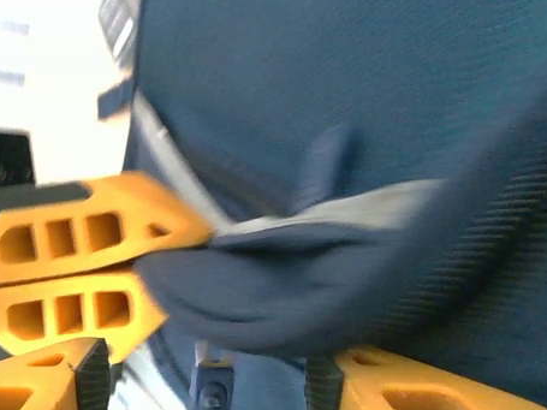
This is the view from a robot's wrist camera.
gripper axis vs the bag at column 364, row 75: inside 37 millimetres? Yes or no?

No

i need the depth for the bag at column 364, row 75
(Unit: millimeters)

131

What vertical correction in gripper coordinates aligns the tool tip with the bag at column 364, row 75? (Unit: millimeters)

41 up

